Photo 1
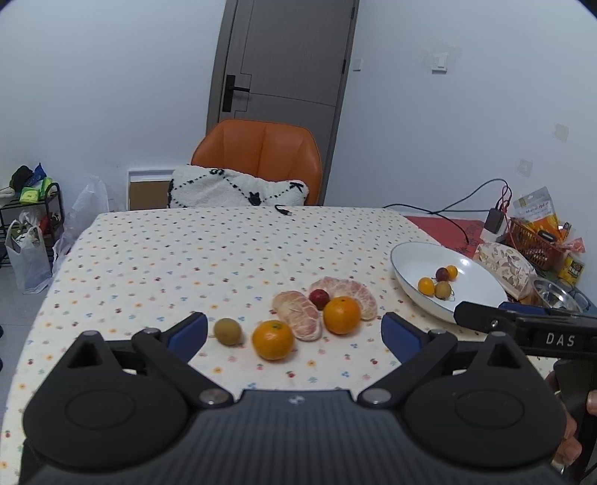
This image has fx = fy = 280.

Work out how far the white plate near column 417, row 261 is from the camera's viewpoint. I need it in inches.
~17.0 inches.
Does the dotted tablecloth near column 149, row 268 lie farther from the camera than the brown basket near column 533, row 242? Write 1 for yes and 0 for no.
0
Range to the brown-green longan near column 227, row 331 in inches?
~9.6 inches.
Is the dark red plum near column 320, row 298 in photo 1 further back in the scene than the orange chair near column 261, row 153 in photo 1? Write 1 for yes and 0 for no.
0
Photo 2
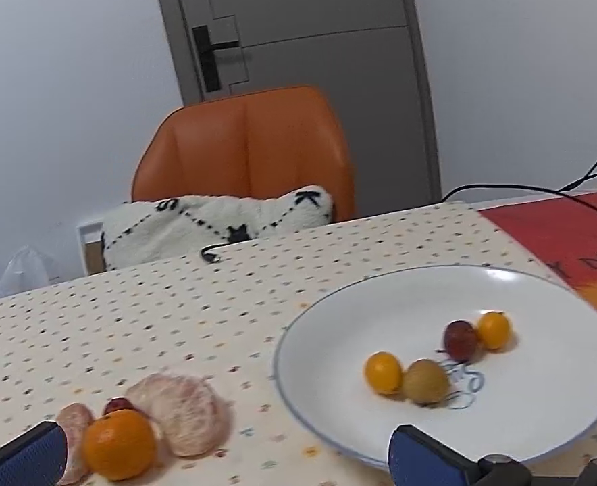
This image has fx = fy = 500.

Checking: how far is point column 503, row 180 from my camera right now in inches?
~55.2 inches.
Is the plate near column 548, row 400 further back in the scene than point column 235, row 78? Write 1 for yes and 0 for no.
0
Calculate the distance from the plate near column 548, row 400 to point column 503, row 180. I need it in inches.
~50.1 inches.
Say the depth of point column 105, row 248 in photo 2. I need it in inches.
~38.0 inches.
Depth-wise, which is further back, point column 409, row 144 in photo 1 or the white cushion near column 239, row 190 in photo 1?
Point column 409, row 144 in photo 1.
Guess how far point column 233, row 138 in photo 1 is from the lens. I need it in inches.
~37.3 inches.
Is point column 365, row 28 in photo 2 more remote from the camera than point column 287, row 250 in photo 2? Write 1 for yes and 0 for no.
1
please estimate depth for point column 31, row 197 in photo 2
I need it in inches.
~66.3 inches.
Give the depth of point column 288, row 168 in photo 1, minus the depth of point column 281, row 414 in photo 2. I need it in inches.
26.7 inches.
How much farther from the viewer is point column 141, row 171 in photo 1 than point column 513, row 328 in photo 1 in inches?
~52.2 inches.
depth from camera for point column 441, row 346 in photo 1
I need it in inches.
~3.2 inches.
